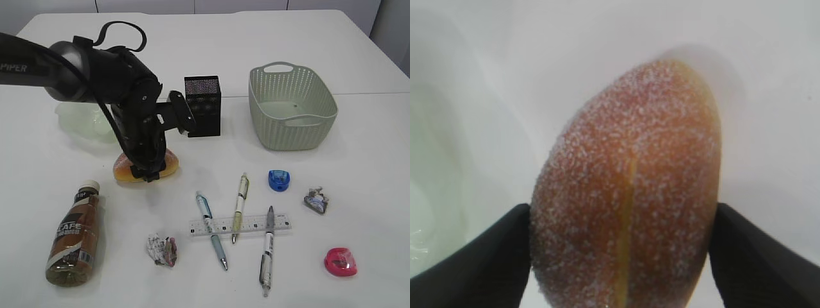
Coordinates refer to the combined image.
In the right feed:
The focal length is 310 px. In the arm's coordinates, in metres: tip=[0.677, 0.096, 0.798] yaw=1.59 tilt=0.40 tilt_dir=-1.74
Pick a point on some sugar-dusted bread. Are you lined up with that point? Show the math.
Sugar-dusted bread: pixel (628, 193)
Spot straight below the gripper: (621, 226)
Offset right in the picture ≈ 0.012 m
Offset up in the picture ≈ 0.027 m
Picture right, in the arm's axes = (cos(yaw), sin(yaw)) = (cos(1.59), sin(1.59)) = (-0.019, 1.000)
Picture up, in the arm's axes = (-sin(yaw), cos(yaw)) = (-1.000, -0.019)
Move = offset right × picture right + offset up × picture up = 0.012 × (-0.019, 1.000) + 0.027 × (-1.000, -0.019) = (-0.027, 0.011) m
New position = tip + move = (0.677, 0.096) + (-0.027, 0.011) = (0.650, 0.107) m
Length of the move = √((-0.027)² + 0.011²) = 0.029 m
Lined up (within 0.02 m)? 0.029 ≥ 0.02, so no
